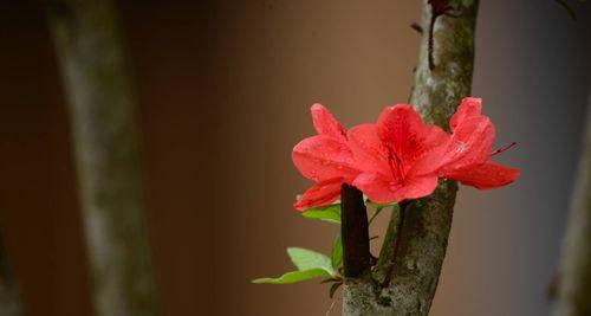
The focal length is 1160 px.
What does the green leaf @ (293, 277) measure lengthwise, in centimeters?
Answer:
4.3 centimetres
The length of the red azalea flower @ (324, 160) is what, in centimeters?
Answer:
4.9 centimetres
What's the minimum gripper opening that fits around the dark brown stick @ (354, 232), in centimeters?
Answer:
1.4 centimetres
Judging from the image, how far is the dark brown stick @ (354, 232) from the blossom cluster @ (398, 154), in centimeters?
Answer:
4.9 centimetres
